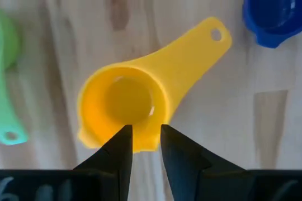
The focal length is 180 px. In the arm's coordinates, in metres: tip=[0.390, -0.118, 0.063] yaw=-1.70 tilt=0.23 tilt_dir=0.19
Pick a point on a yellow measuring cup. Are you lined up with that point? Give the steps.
Yellow measuring cup: at (125, 106)
Where the gripper would land: (148, 112)
Offset right in the picture ≈ -0.022 m
Offset up in the picture ≈ 0.006 m
Picture right, in the arm's axes = (cos(yaw), sin(yaw)) = (cos(-1.70), sin(-1.70)) = (-0.129, -0.992)
Picture up, in the arm's axes = (-sin(yaw), cos(yaw)) = (0.992, -0.129)
Move = offset right * picture right + offset up * picture up = -0.022 * (-0.129, -0.992) + 0.006 * (0.992, -0.129) = (0.009, 0.021) m
Goal = tip + move = (0.390, -0.118) + (0.009, 0.021) = (0.399, -0.097) m
Distance to move = sqrt(0.009^2 + 0.021^2) = 0.023 m
Lined up (within 0.02 m)? 0.023 >= 0.02, so no
